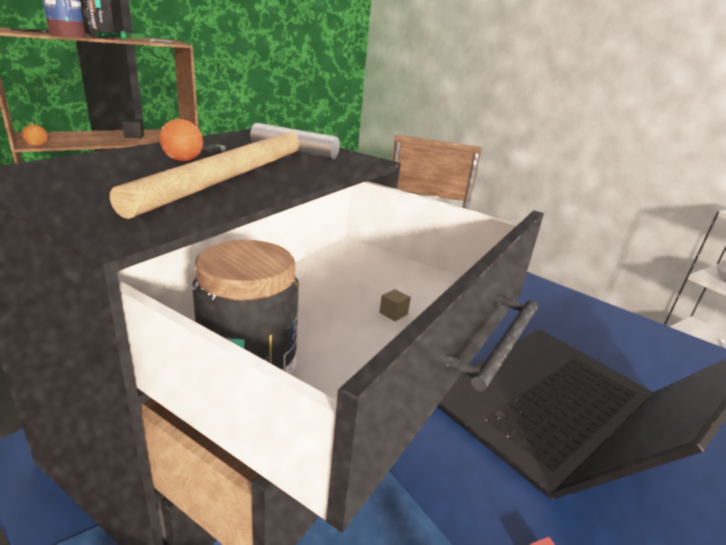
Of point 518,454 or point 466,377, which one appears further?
point 466,377

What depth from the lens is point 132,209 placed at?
34.9 cm

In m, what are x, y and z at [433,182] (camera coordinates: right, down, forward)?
(0.351, -0.450, 2.323)

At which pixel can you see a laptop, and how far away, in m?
[583, 416], 0.708 m

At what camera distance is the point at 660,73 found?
7.169ft

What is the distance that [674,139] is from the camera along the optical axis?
2.18 m

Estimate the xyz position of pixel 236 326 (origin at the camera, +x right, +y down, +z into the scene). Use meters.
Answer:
(-0.088, 0.037, 0.322)

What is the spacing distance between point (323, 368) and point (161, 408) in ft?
0.69

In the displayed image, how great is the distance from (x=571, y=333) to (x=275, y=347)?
30.15 inches

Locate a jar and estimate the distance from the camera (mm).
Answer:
(250, 298), 317 mm

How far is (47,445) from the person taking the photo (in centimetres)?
50.3

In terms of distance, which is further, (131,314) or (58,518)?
(58,518)

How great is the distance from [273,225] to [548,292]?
78.9 centimetres

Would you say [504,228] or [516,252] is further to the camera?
[504,228]

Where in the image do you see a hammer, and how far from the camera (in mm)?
(219, 168), 431 mm

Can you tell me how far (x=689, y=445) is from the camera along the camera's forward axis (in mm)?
445

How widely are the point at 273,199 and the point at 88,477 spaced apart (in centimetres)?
33.2

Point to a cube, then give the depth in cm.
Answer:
[395,304], 46.2 cm

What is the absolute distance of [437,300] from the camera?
312mm

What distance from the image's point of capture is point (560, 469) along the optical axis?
616mm

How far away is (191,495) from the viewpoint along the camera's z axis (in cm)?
37.4
